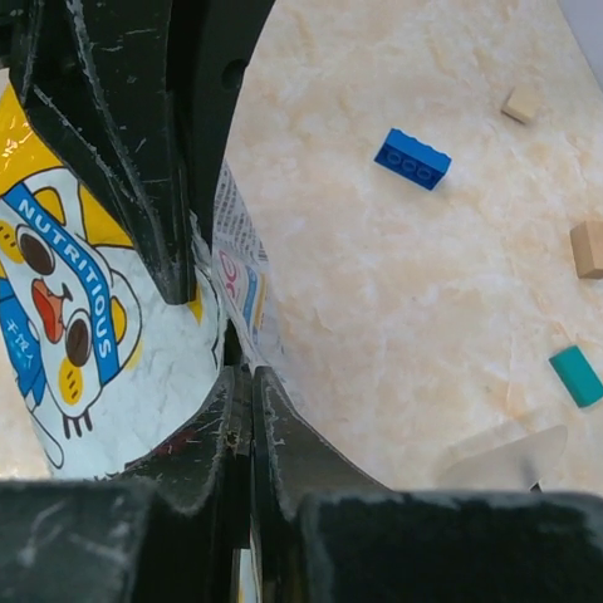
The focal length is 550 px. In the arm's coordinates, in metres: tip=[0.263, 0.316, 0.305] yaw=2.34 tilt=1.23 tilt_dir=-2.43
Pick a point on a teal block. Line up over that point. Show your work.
Teal block: pixel (573, 369)
Where the gripper would land: (191, 461)
Offset right in the image ≈ 0.330 m
Offset up in the image ≈ 0.080 m
Image right, in the arm's axes = (cos(yaw), sin(yaw)) = (cos(2.34), sin(2.34)) = (-0.696, 0.718)
Image up, in the arm's axes = (-sin(yaw), cos(yaw)) = (-0.718, -0.696)
Move = offset right × image right + offset up × image up = 0.330 × (-0.696, 0.718) + 0.080 × (-0.718, -0.696) = (-0.287, 0.181) m
Target = tip + move = (0.263, 0.316) + (-0.287, 0.181) = (-0.024, 0.497) m
Distance to move = √((-0.287)² + 0.181²) = 0.339 m
Lined up to begin with (within 0.02 m)? 0.339 ≥ 0.02, so no
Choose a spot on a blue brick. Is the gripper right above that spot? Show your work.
Blue brick: pixel (407, 156)
Where the gripper would land: (191, 461)
Offset right in the image ≈ 0.183 m
Offset up in the image ≈ 0.271 m
Image right, in the arm's axes = (cos(yaw), sin(yaw)) = (cos(2.34), sin(2.34)) = (-0.696, 0.718)
Image up, in the arm's axes = (-sin(yaw), cos(yaw)) = (-0.718, -0.696)
Move = offset right × image right + offset up × image up = 0.183 × (-0.696, 0.718) + 0.271 × (-0.718, -0.696) = (-0.322, -0.057) m
Target = tip + move = (0.263, 0.316) + (-0.322, -0.057) = (-0.059, 0.259) m
Distance to move = √((-0.322)² + (-0.057)²) = 0.327 m
Lined up (within 0.02 m)? 0.327 ≥ 0.02, so no
